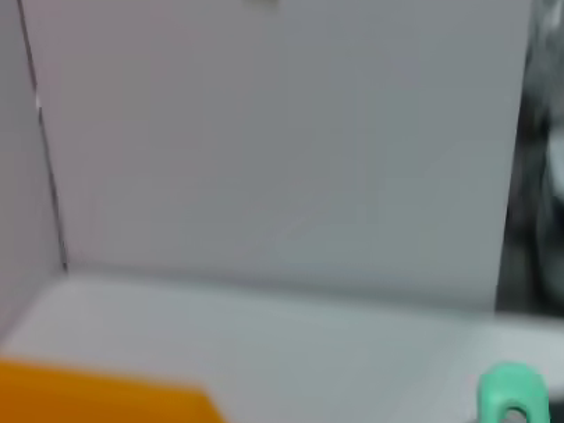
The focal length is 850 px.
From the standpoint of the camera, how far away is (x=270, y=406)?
64.7 cm

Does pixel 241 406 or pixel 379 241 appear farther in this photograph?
pixel 379 241

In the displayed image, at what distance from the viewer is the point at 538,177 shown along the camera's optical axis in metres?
2.107

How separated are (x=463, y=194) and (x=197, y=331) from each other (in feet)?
0.836

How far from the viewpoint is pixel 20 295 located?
0.758 metres

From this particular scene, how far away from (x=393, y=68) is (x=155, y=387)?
32.4cm

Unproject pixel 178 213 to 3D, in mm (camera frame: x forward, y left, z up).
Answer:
(774, 93, -2)

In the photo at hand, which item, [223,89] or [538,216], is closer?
[223,89]

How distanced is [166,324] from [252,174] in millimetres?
151

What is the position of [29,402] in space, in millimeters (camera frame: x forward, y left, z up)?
(506, 147, -112)

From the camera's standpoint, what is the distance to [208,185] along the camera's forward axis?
754mm

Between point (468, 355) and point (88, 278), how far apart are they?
36.0 cm

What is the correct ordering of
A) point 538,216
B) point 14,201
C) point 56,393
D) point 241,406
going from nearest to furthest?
point 56,393
point 241,406
point 14,201
point 538,216

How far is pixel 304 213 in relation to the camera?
2.444 feet

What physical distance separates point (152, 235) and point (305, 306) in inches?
6.24

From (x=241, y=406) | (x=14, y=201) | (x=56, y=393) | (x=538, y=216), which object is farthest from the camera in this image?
(x=538, y=216)

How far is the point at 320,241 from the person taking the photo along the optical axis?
29.72 inches

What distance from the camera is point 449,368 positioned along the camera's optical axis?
0.678m

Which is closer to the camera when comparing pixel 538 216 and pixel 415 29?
pixel 415 29

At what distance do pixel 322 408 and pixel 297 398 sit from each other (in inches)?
0.87

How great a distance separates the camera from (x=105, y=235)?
0.803m

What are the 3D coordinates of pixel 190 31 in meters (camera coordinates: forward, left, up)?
(0.690, 0.074, 0.145)

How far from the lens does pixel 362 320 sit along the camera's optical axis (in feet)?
2.414
